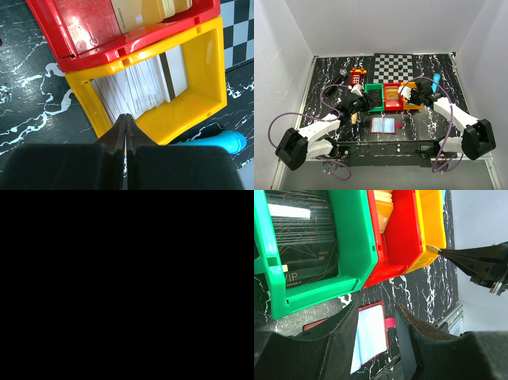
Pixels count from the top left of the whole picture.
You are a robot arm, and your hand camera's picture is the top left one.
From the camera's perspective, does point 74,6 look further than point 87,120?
No

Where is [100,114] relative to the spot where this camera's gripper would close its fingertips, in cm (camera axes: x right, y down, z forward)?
(-3.0, 0.2, 3.7)

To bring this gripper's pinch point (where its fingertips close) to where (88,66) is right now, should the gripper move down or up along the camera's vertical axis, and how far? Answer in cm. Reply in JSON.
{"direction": "up", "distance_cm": 4.8}

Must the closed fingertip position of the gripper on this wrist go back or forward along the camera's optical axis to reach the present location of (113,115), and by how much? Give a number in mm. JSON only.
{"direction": "forward", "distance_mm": 73}

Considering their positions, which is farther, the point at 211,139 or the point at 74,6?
the point at 211,139

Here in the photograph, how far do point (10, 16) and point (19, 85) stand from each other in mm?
75

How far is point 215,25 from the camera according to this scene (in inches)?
6.61

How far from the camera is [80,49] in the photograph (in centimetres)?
19.5

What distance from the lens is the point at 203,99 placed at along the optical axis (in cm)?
22.6

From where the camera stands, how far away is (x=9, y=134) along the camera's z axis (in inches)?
7.67

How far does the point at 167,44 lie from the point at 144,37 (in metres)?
0.03

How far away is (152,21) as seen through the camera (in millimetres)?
190

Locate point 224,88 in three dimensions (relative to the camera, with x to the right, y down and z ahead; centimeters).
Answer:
(12.9, -1.0, 20.5)

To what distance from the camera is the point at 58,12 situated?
0.15m

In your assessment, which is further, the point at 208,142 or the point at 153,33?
the point at 208,142

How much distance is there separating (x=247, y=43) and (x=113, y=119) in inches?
10.95

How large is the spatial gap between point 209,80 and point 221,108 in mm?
42

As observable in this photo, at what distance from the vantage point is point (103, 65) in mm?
139

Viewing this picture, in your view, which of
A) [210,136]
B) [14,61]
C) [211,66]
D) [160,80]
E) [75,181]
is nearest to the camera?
[75,181]

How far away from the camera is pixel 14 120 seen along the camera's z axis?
19.3 centimetres

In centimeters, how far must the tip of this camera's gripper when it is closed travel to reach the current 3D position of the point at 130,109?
8.1

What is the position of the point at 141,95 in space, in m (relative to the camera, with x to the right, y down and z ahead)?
(0.020, -0.002, 0.229)

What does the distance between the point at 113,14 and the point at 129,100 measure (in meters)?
0.12

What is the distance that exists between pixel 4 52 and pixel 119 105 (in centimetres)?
14.9

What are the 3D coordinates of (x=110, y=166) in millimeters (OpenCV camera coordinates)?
(-5, 22, 49)

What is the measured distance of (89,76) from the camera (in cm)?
15.2

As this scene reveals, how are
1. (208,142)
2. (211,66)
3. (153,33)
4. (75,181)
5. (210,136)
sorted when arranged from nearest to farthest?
(75,181) < (153,33) < (211,66) < (208,142) < (210,136)
